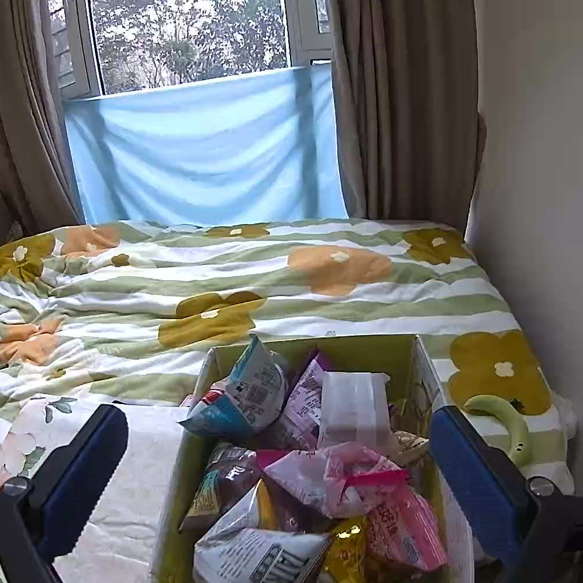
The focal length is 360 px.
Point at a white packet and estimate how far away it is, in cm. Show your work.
Position in the image: (354, 403)
Opposite edges: (321, 408), (389, 414)
Size in the image = √((389 − 321)² + (414 − 408)²) = 68 px
Physical size ≈ 6.3 cm
Distance = focal length × physical size ÷ size in the image = 360 × 6.3 ÷ 68 = 33.4 cm
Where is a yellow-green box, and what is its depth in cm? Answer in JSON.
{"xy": [193, 470], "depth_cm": 30.7}
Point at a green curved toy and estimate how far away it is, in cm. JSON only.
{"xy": [506, 417], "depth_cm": 55.5}
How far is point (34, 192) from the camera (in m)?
1.262
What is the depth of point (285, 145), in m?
1.360
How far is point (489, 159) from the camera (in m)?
1.034
